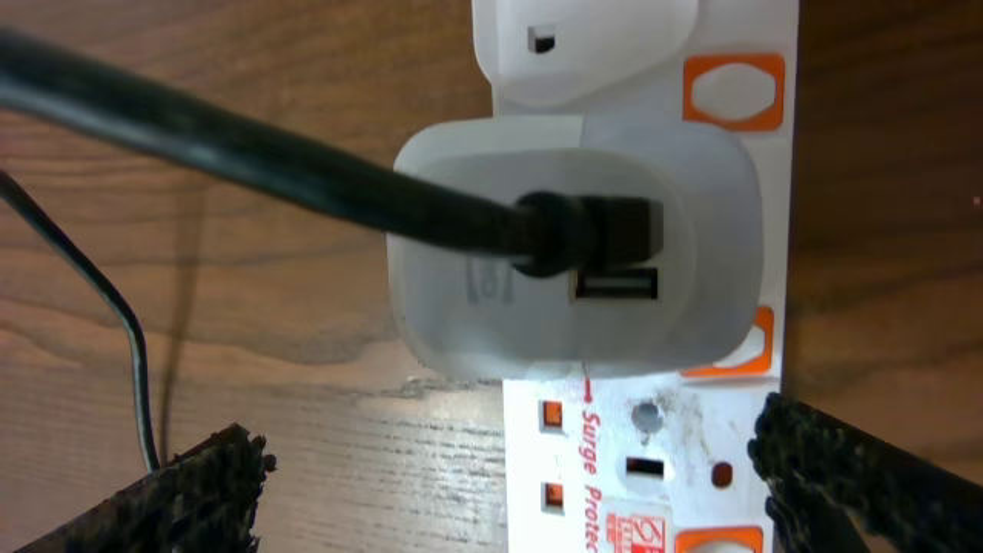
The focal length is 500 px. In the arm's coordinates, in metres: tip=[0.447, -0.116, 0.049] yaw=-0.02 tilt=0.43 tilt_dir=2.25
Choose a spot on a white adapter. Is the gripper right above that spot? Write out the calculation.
White adapter: at (493, 323)
Where the gripper would land: (524, 399)
Error right in the image ≈ 0.001 m
Error up in the image ≈ 0.026 m
Image right, in the arm's axes = (cos(yaw), sin(yaw)) = (cos(-0.02), sin(-0.02)) = (1.000, -0.020)
Image up, in the arm's axes = (-sin(yaw), cos(yaw)) = (0.020, 1.000)
Move = error right * image right + error up * image up = 0.001 * (1.000, -0.020) + 0.026 * (0.020, 1.000) = (0.002, 0.026) m
New position = tip + move = (0.447, -0.116) + (0.002, 0.026) = (0.449, -0.090) m
Length of the move = sqrt(0.002^2 + 0.026^2) = 0.026 m
Lined up (within 0.02 m)? 0.026 >= 0.02, so no
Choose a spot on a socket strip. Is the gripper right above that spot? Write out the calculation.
Socket strip: at (633, 481)
Where the gripper would land: (524, 399)
Error right in the image ≈ 0.027 m
Error up in the image ≈ -0.018 m
Image right, in the arm's axes = (cos(yaw), sin(yaw)) = (cos(-0.02), sin(-0.02)) = (1.000, -0.020)
Image up, in the arm's axes = (-sin(yaw), cos(yaw)) = (0.020, 1.000)
Move = error right * image right + error up * image up = 0.027 * (1.000, -0.020) + (-0.018) * (0.020, 1.000) = (0.027, -0.019) m
New position = tip + move = (0.447, -0.116) + (0.027, -0.019) = (0.474, -0.135) m
Length of the move = sqrt(0.027^2 + (-0.019)^2) = 0.033 m
Lined up (within 0.02 m)? 0.033 >= 0.02, so no
